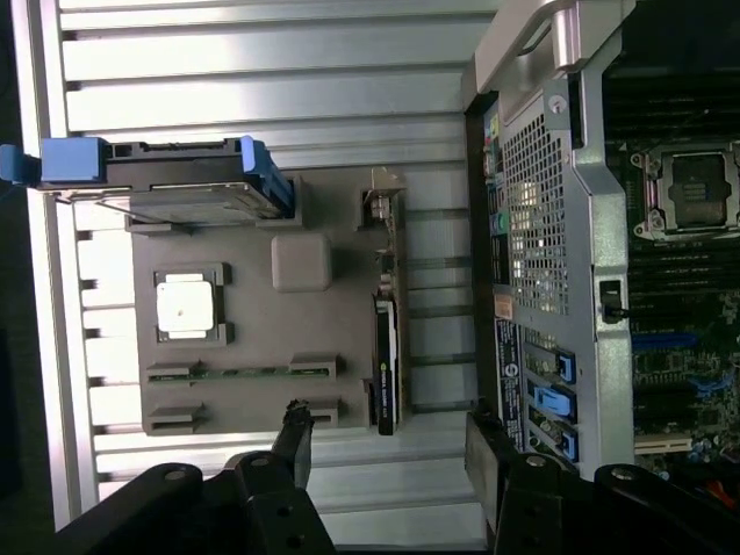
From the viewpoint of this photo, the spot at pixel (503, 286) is 33.5 centimetres away.
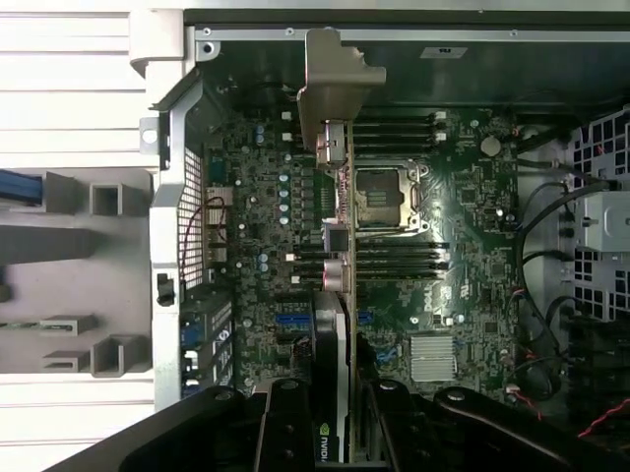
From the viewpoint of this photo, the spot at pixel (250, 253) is 38.0 centimetres away.
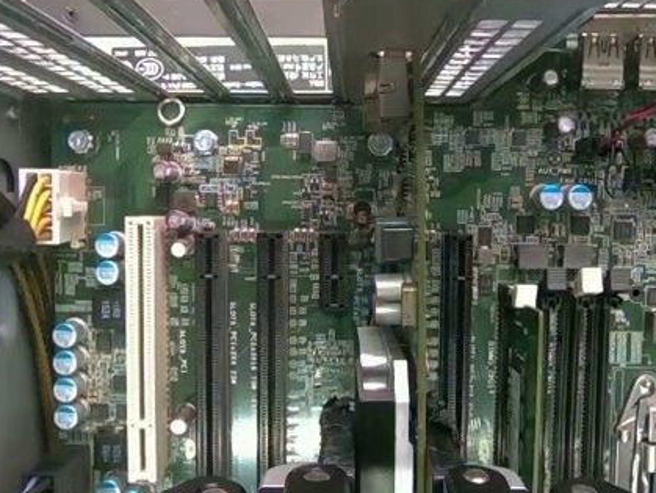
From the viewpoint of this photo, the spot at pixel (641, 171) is 19.6 centimetres away.
